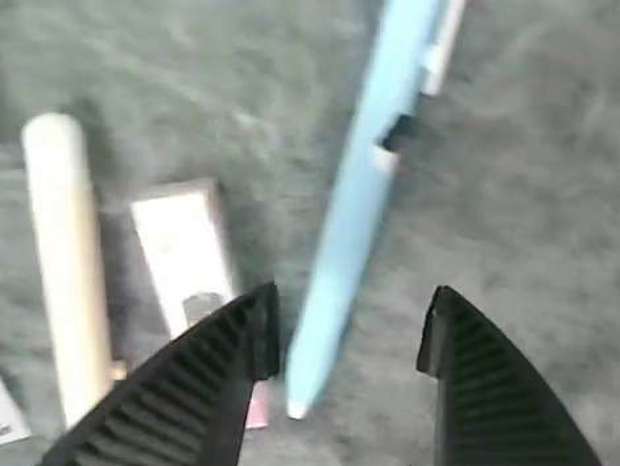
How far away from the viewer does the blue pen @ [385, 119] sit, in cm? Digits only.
12.9

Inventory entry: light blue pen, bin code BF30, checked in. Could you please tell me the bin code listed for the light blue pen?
BF30

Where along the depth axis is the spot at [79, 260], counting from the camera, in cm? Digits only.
13.5

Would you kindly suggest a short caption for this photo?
Gripper above items on a grey surface

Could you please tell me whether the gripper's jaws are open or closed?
The gripper's jaws are open, with a gap between them.

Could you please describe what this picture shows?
Two dark gripper fingers reach over a mottled grey surface on which lie a light blue pen-like object, a cream-coloured rod and a pale rectangular item with a pink end.

